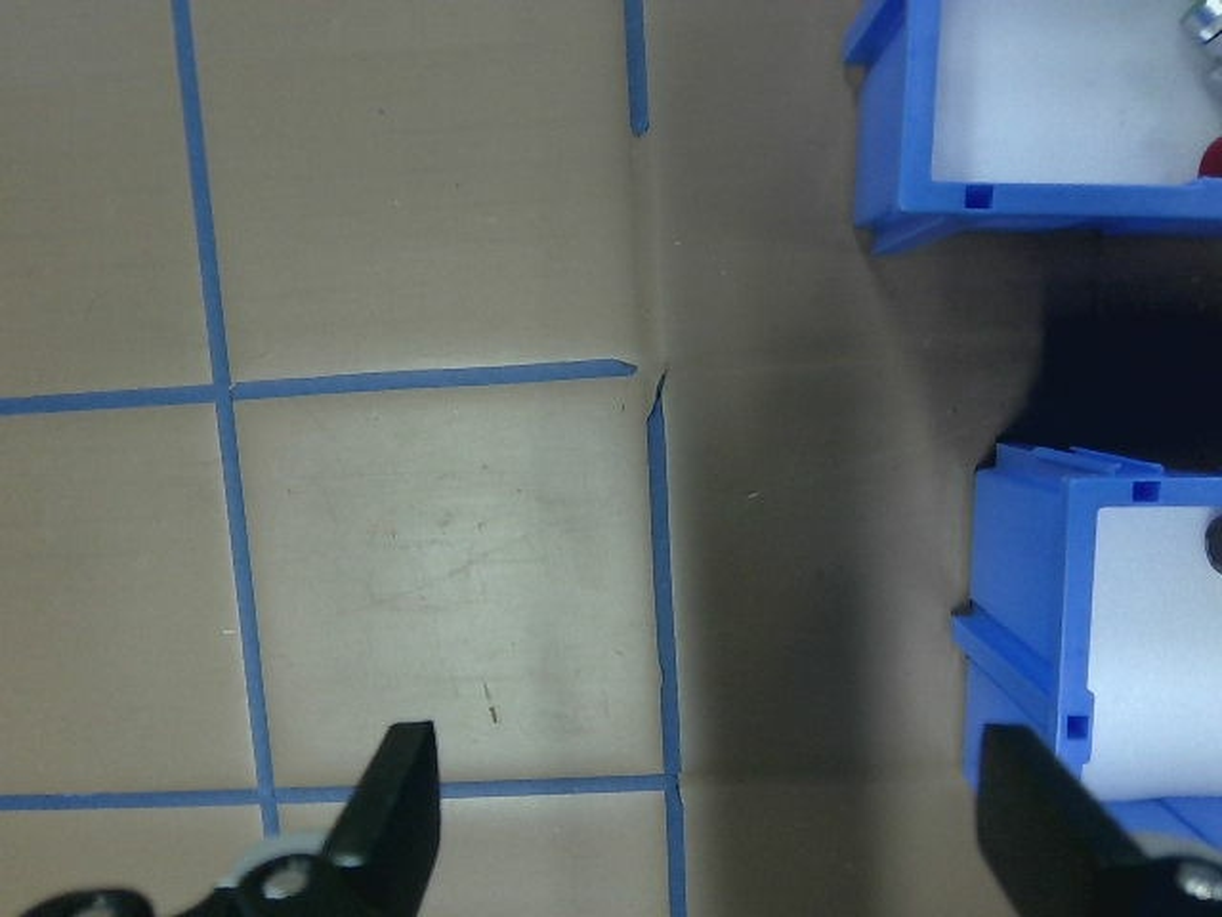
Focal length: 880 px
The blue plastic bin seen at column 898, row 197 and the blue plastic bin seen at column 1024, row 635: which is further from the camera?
The blue plastic bin seen at column 1024, row 635.
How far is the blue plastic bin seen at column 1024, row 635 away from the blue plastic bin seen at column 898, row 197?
8.5 inches.
